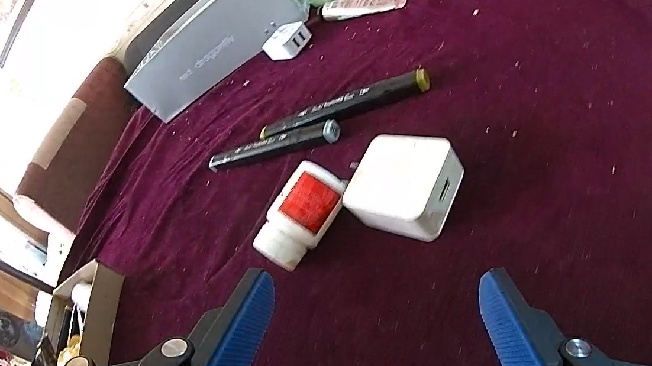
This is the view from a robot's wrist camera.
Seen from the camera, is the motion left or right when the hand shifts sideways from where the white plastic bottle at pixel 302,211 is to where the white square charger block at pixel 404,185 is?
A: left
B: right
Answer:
B
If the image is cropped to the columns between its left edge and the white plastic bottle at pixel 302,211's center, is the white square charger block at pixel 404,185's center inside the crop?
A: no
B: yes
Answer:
A
